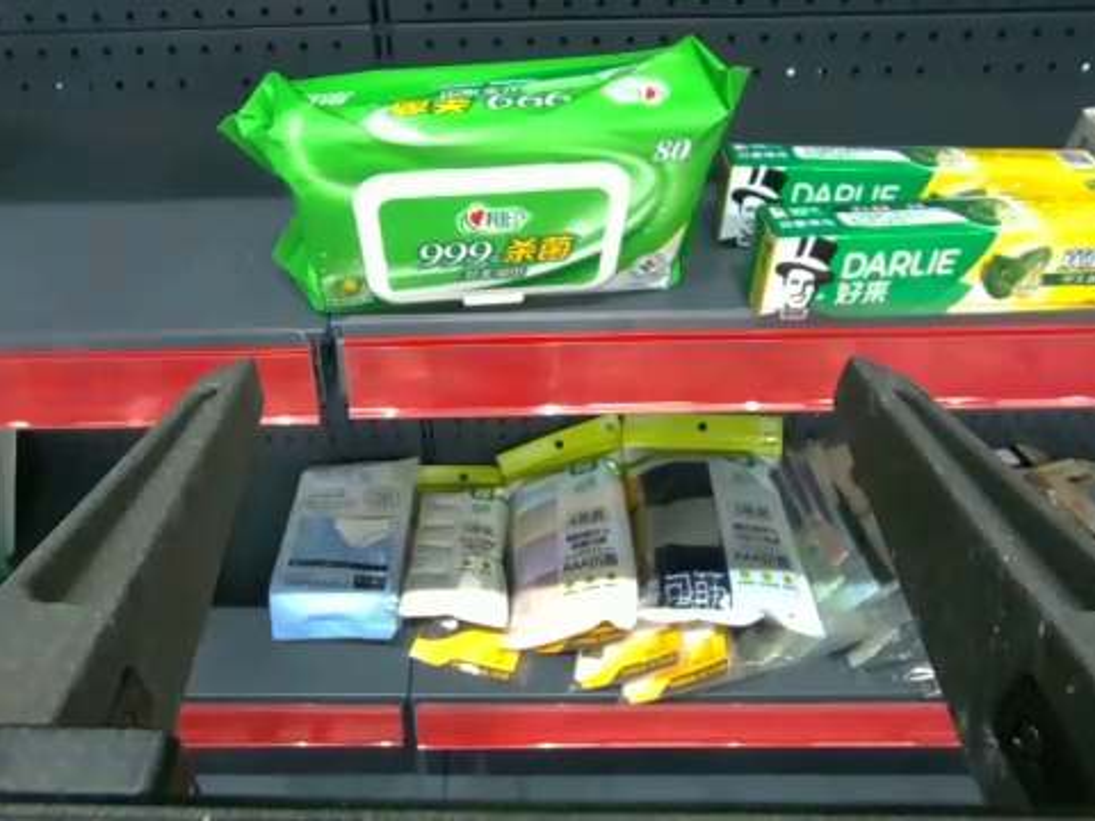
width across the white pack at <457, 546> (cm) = 9.0
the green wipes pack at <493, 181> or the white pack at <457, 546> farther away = white pack
